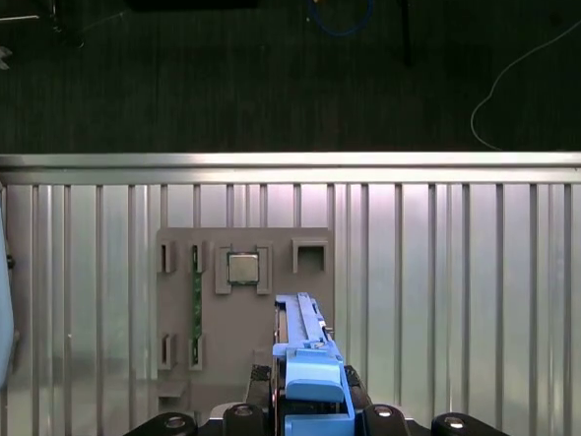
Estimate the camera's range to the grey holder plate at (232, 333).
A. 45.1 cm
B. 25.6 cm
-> A
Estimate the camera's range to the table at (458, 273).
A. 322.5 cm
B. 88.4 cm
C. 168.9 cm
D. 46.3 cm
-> D
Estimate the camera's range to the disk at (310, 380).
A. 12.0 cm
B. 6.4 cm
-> A
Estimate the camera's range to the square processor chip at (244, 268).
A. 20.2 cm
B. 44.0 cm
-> B
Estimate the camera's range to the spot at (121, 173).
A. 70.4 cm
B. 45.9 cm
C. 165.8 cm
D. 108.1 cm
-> B
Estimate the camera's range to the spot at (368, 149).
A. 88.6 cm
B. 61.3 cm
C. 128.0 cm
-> C
